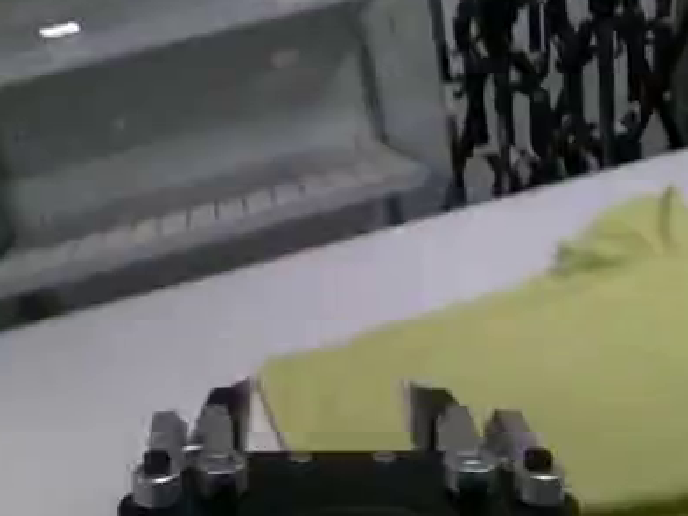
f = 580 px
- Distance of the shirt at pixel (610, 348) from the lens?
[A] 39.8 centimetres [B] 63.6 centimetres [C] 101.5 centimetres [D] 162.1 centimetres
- [A]
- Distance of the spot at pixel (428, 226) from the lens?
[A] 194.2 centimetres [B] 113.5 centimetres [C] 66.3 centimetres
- [C]
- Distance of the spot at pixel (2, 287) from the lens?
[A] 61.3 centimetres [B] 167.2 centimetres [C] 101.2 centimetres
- [C]
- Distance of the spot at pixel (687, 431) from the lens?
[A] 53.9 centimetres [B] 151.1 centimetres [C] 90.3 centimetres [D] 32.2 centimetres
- [D]
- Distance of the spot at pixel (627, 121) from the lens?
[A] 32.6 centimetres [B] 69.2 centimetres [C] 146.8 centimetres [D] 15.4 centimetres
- [C]
